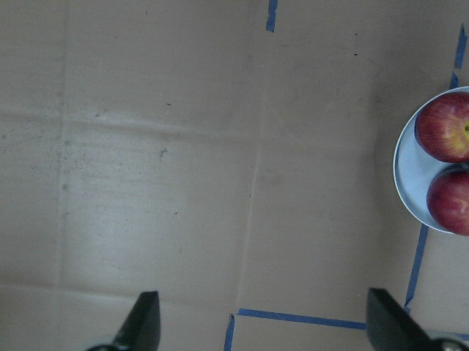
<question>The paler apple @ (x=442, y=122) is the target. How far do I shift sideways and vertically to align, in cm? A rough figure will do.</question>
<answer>That's 20cm to the right and 9cm up.</answer>
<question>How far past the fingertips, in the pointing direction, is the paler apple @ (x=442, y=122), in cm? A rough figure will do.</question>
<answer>21cm more.</answer>
